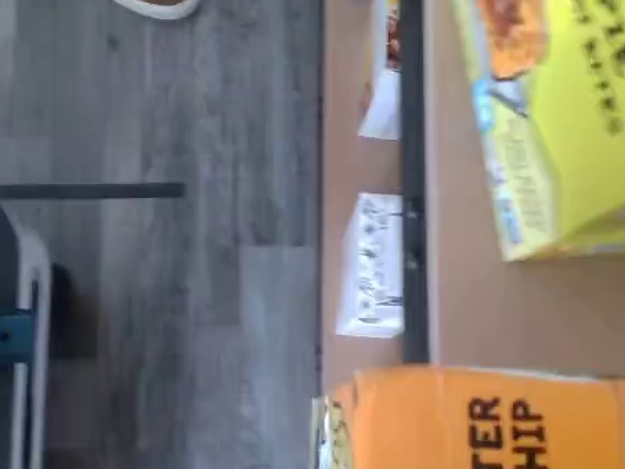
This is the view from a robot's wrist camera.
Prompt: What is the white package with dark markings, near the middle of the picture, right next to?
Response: It is next to a dark vertical strip that runs along its right side.

Prompt: Pixel (255,58) and the point seen at (574,71): which is further from the camera?
Response: pixel (255,58)

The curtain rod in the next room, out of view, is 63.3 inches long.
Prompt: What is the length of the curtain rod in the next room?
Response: 63.3 inches

Prompt: How far from the point seen at (574,71) is pixel (173,292)? Give it in m.
Response: 0.829m

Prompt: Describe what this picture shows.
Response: A slightly blurry view looks down past tan shelf-like surfaces holding colourful printed packages, with a grey plank floor to the left.

Prompt: What's farther from the viewpoint: pixel (173,292) or pixel (415,215)?
Response: pixel (173,292)

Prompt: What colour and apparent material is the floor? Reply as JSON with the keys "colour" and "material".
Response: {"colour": "grey", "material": "wood-look planks"}

